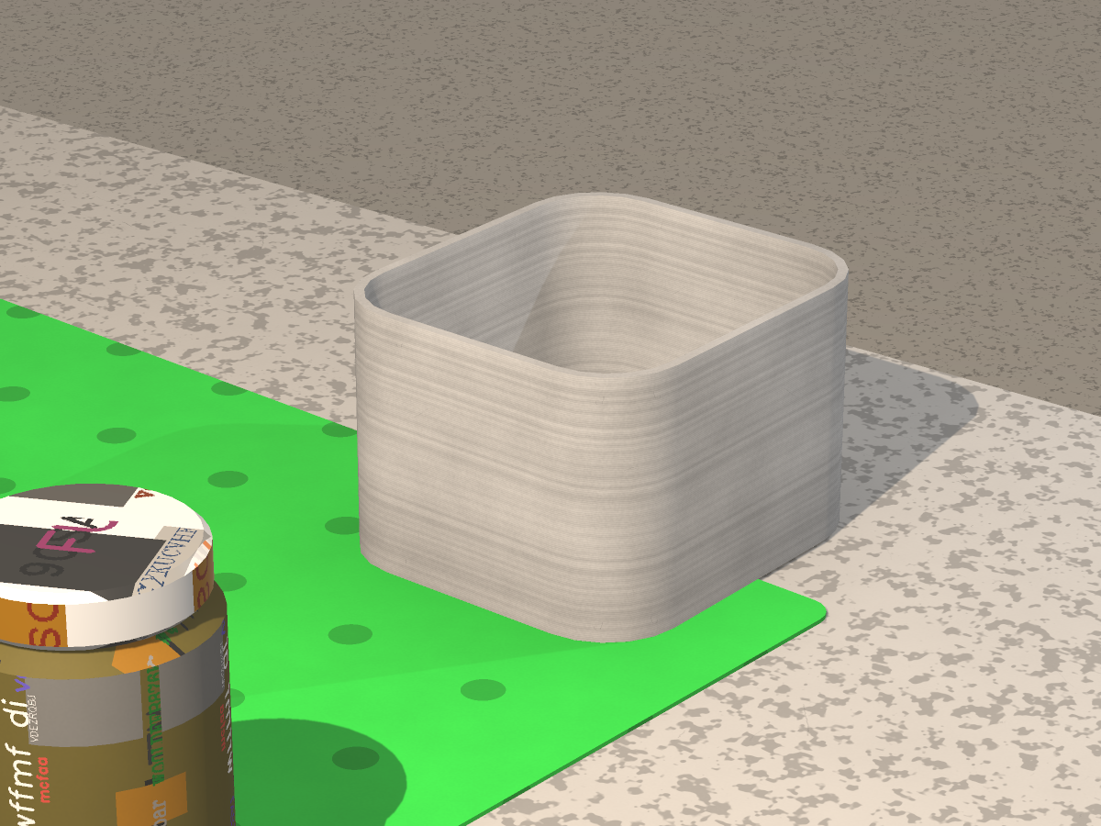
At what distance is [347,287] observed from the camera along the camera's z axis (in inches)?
51.48

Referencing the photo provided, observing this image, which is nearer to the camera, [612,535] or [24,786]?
[24,786]

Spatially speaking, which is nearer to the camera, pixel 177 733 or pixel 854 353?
pixel 177 733

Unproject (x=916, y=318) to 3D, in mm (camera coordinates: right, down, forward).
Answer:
(324, -83, 3174)

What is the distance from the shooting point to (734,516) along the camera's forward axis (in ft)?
3.500

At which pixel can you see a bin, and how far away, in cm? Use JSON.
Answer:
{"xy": [596, 454], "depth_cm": 102.4}

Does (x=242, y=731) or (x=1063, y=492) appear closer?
(x=242, y=731)

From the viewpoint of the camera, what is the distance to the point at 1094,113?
12.088 feet

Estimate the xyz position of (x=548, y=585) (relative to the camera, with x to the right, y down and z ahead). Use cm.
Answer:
(-0.1, 5.0, 104.8)

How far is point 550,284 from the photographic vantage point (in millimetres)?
1156

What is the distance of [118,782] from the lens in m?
0.841

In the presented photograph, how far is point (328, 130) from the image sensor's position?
3.634 m

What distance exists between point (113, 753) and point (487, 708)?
0.193 meters

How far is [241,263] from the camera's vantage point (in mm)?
1329

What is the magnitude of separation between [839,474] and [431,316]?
136mm

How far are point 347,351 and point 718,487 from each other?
23.4cm

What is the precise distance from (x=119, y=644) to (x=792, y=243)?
34.6 cm

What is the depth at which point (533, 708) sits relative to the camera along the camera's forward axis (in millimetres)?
1012
